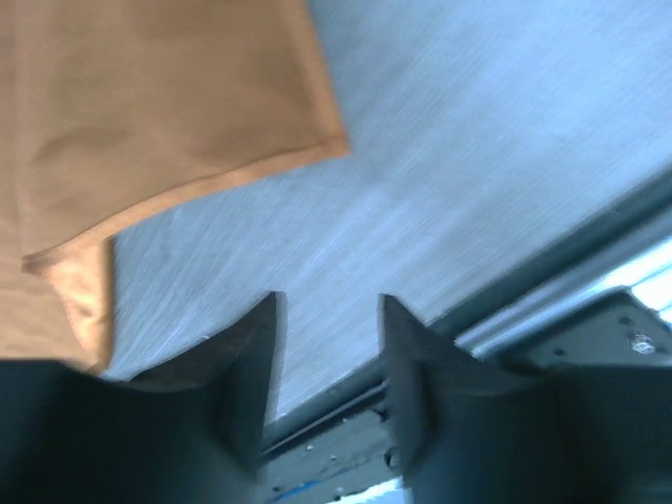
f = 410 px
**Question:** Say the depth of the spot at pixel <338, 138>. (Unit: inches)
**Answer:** 6.8 inches

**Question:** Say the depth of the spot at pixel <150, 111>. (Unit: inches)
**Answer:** 6.7 inches

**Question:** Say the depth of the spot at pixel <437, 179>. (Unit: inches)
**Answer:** 7.3 inches

